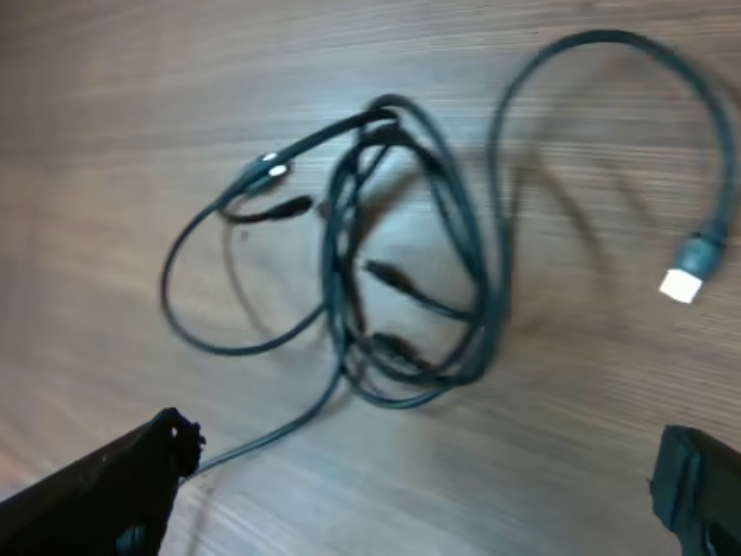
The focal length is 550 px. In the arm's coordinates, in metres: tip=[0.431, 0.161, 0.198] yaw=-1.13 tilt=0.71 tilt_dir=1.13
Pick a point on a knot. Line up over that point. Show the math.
Knot: pixel (397, 269)
Going straight down, the gripper lands at: (624, 355)
Gap right in the image ~ -0.137 m
Gap up in the image ~ 0.047 m
Image right, in the arm's axes = (cos(yaw), sin(yaw)) = (cos(-1.13), sin(-1.13)) = (0.427, -0.904)
Image up, in the arm's axes = (-sin(yaw), cos(yaw)) = (0.904, 0.427)
Move = gap right * image right + gap up * image up = -0.137 * (0.427, -0.904) + 0.047 * (0.904, 0.427) = (-0.016, 0.144) m
New position = tip + move = (0.431, 0.161) + (-0.016, 0.144) = (0.415, 0.305) m
Length of the move = sqrt((-0.016)**2 + 0.144**2) = 0.145 m
Lined up already (within 0.02 m)? 0.145 >= 0.02, so no
